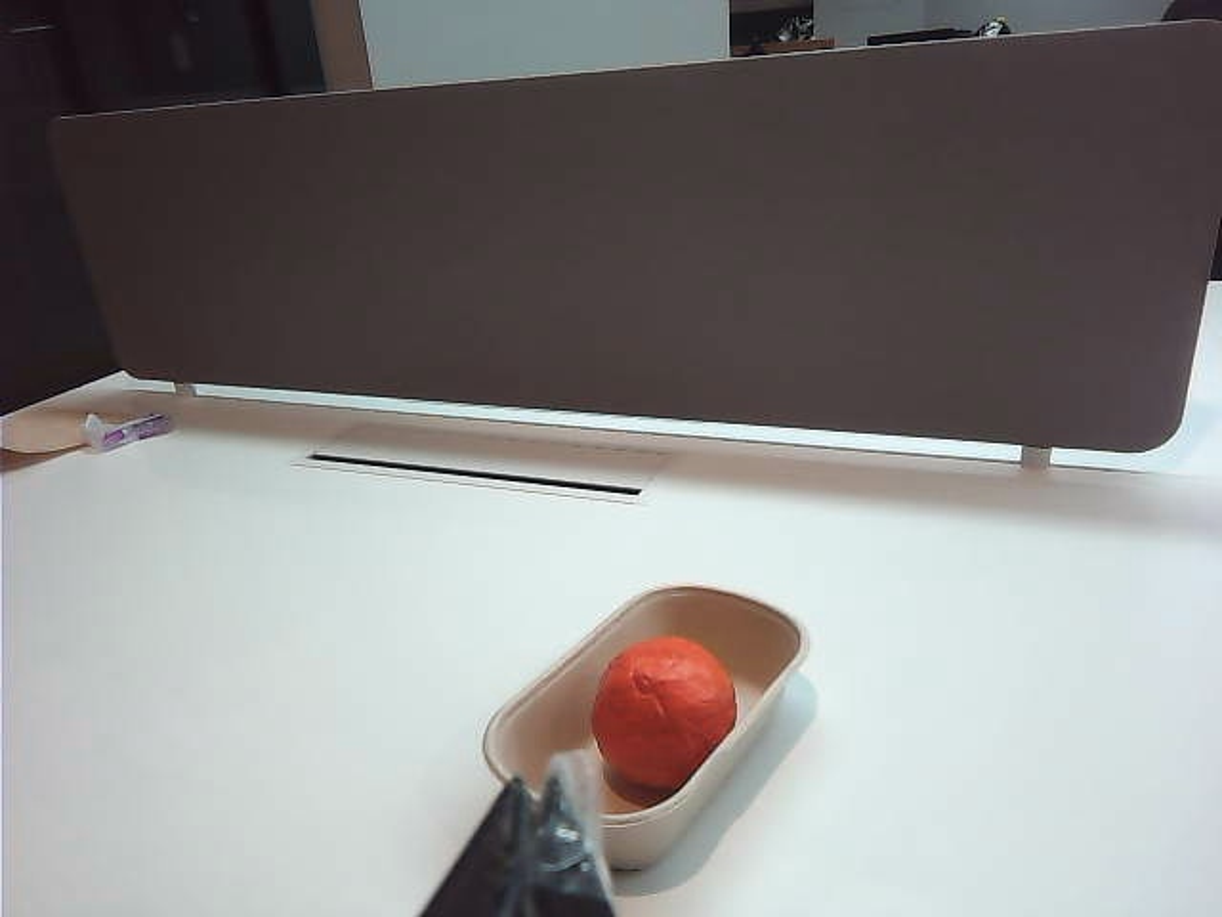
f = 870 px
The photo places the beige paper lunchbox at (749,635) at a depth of 51.2 centimeters.
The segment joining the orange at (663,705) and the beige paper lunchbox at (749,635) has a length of 11.6 centimeters.
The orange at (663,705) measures 6.4 centimeters across.
